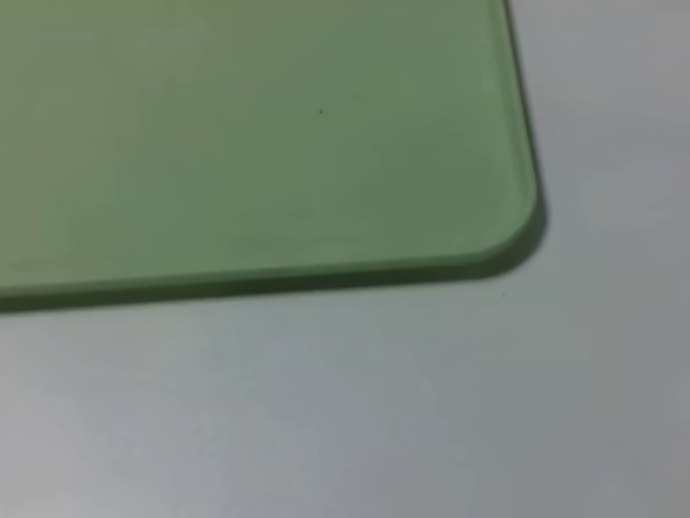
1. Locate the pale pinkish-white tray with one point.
not in view
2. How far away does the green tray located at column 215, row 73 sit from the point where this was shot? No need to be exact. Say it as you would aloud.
nineteen inches
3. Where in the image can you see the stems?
not found
